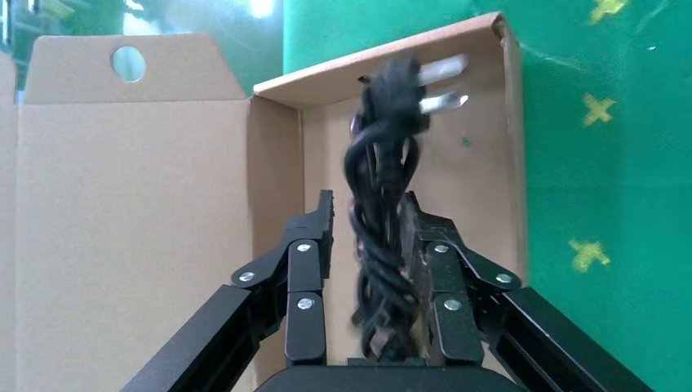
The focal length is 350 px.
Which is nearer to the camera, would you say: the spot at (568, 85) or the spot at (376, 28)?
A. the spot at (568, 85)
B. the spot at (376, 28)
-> A
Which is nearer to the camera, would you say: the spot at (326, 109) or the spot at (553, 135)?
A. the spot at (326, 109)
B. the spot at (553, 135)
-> B
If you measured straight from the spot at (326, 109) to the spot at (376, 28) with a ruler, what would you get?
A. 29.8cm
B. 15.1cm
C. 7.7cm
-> C
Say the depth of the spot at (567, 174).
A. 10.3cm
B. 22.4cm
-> B
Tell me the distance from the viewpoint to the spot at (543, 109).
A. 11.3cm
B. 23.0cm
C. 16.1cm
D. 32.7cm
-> B
